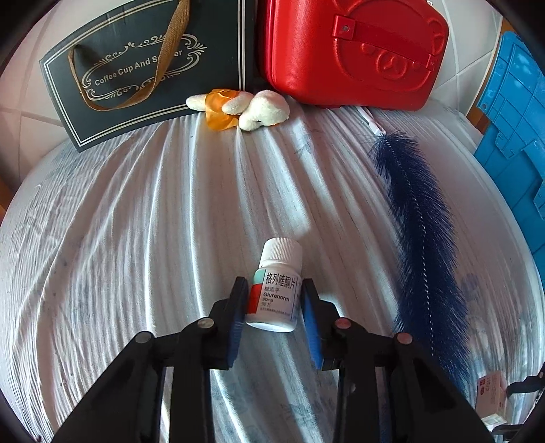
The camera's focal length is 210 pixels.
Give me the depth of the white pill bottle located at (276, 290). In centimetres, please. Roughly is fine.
10 cm

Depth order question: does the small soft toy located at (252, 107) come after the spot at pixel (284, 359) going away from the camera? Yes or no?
yes

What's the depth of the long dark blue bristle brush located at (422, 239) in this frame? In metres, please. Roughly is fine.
0.15 m

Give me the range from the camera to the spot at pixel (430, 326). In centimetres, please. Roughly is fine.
11 cm

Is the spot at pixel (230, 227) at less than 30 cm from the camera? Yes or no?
yes

